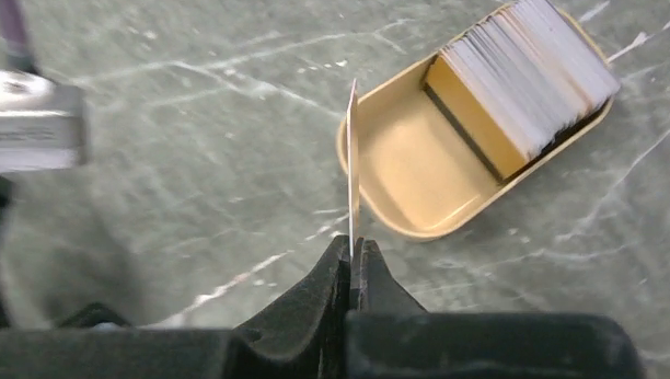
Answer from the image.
the spot at x=436, y=230 observed depth (centimeters) = 31.9
the spot at x=216, y=103 depth from viewpoint (centimeters) = 35.1
camera depth of the spot at x=582, y=195 (centimeters) = 32.8
measured distance the spot at x=282, y=112 to the spot at x=575, y=81 (centimeters) = 19.8
viewer distance to the spot at x=282, y=112 (centimeters) = 34.8
